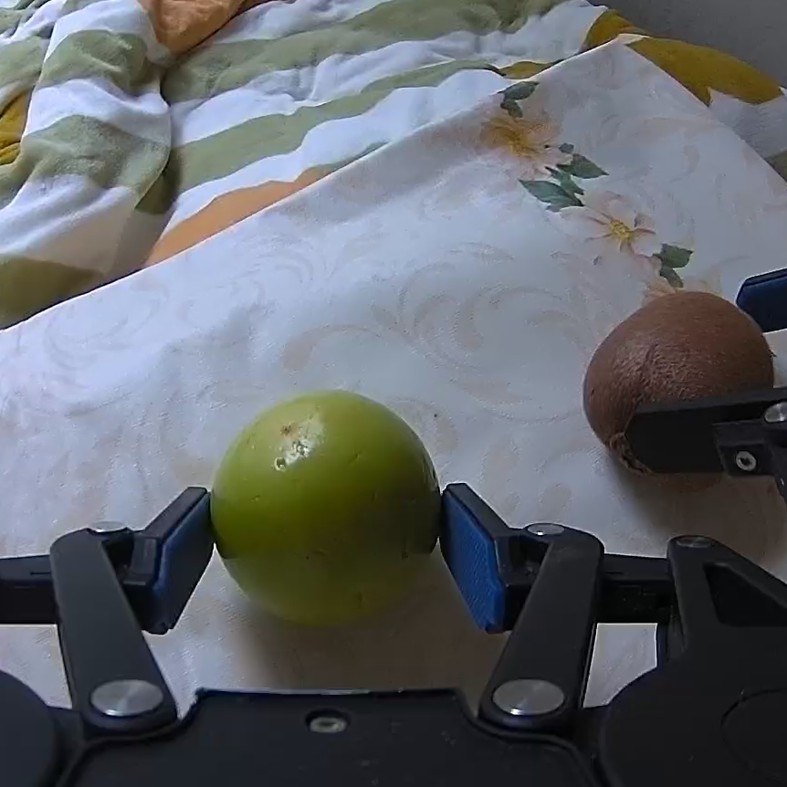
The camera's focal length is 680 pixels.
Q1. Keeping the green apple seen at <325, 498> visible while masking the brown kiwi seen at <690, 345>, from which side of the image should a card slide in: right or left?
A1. right

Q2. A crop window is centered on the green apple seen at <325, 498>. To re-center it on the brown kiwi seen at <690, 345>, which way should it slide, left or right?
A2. right

